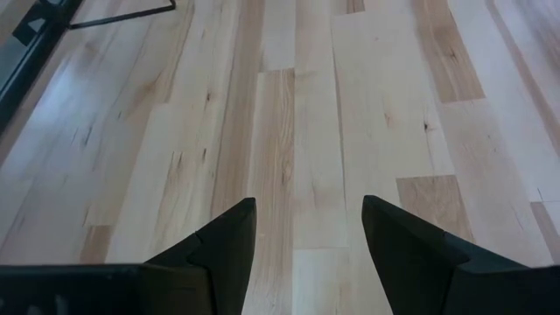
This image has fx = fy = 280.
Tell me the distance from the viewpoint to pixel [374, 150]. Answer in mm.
252 mm

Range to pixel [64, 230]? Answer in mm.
282 mm

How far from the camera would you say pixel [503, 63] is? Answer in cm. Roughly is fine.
27 cm

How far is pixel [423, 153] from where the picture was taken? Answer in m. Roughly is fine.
0.24 m

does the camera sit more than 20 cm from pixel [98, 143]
Yes

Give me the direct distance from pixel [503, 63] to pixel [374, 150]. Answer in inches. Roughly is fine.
6 in

